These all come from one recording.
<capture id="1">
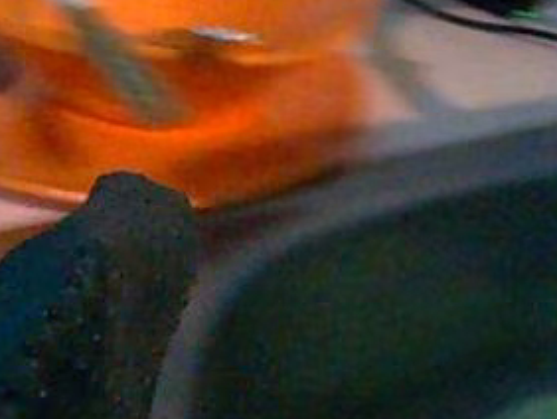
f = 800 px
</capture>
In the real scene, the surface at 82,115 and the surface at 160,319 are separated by 0.28m, point to point.
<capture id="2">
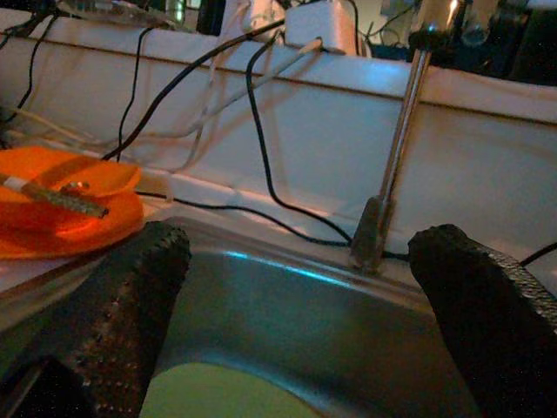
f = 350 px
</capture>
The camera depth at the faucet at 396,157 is 0.36m.
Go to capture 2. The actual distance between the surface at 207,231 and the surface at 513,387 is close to 0.39m.
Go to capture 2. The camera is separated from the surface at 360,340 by 0.37m.
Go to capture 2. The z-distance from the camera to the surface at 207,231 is 0.43m.
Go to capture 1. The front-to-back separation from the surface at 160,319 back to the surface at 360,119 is 0.32m.
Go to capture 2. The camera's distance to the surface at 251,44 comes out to 0.42m.
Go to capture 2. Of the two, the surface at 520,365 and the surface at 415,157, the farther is the surface at 415,157.
